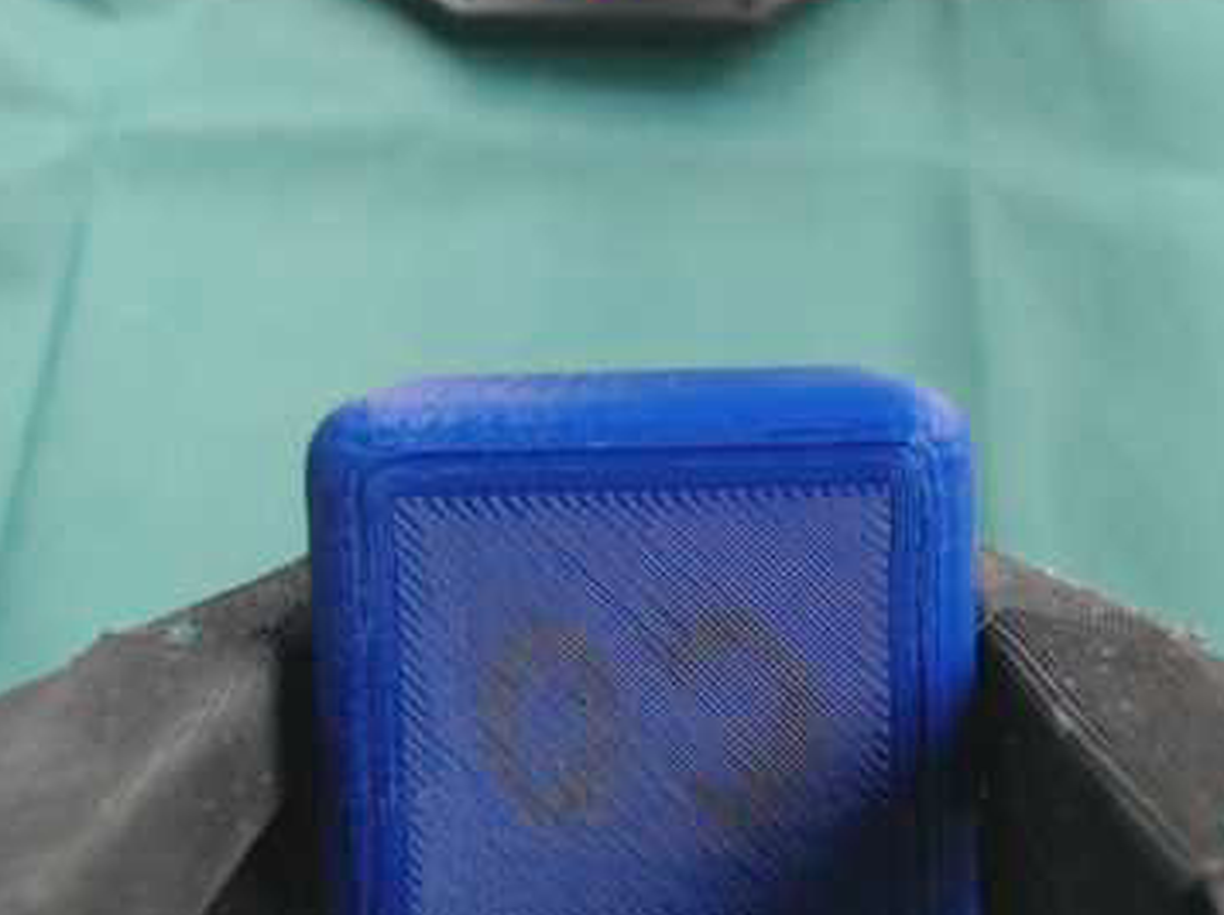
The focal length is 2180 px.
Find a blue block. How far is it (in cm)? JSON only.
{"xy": [646, 621], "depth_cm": 14.2}
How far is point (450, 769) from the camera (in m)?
0.143
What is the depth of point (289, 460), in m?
0.543
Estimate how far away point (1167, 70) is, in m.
0.633
